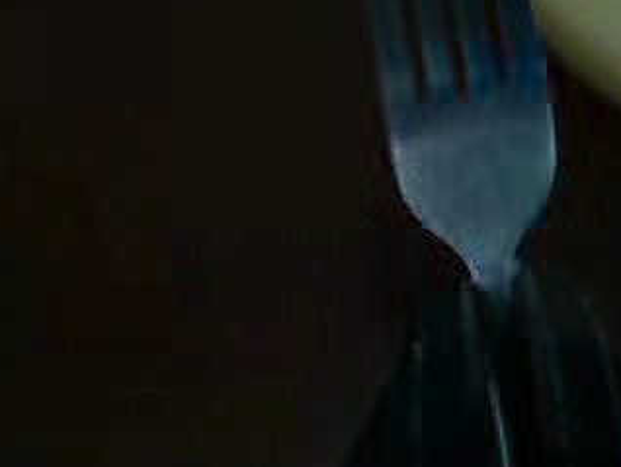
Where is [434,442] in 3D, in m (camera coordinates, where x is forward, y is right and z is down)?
(0.075, 0.012, 0.020)

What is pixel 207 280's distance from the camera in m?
0.172

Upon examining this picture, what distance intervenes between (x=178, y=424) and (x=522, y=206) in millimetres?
85

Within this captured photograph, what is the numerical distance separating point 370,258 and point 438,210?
57 mm

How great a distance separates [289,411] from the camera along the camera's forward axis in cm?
15.5

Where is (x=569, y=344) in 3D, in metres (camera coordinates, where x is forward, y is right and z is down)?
(0.080, 0.027, 0.012)

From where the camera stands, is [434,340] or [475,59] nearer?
[434,340]

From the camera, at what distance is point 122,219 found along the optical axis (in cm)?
18.4

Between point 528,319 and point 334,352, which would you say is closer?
point 528,319

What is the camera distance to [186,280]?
0.173 m

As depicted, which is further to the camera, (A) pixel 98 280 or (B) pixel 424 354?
(A) pixel 98 280

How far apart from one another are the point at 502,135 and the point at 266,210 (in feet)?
0.257

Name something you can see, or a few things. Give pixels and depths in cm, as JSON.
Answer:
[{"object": "fork", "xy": [454, 100], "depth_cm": 11.4}]

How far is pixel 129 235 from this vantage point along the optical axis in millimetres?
182

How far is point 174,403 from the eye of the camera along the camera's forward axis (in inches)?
6.33

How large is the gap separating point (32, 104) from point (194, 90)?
4.0 cm

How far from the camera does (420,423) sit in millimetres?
77

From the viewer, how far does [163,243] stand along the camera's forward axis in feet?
0.587
